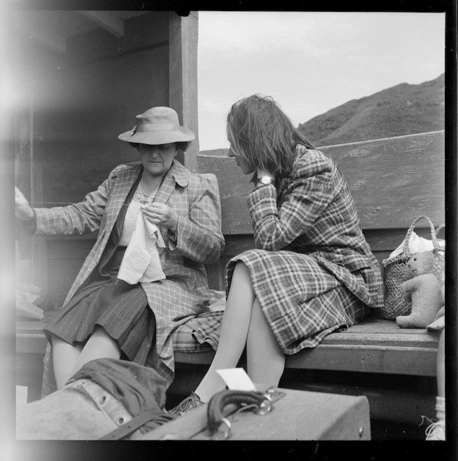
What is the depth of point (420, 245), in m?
2.262
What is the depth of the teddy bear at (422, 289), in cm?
216.2
